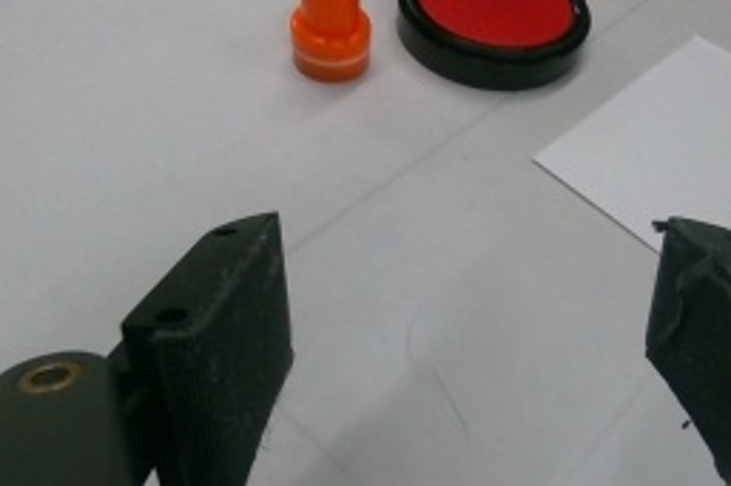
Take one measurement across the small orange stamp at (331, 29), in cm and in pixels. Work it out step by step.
Real span ≈ 2.5 cm
Opposite edges: (291, 29), (371, 29)
Span in pixels = 371 - 291 = 80 px
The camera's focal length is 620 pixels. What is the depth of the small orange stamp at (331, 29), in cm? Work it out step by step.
Depth = focal length × real span / span in pixels = 620 × 2.5 / 80 = 19.4 cm
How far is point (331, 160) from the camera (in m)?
0.18
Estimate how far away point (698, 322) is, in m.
0.10
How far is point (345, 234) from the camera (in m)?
0.17
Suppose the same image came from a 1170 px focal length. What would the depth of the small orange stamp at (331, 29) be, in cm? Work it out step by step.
Depth = focal length × real span / span in pixels = 1170 × 2.5 / 80 = 36.6 cm
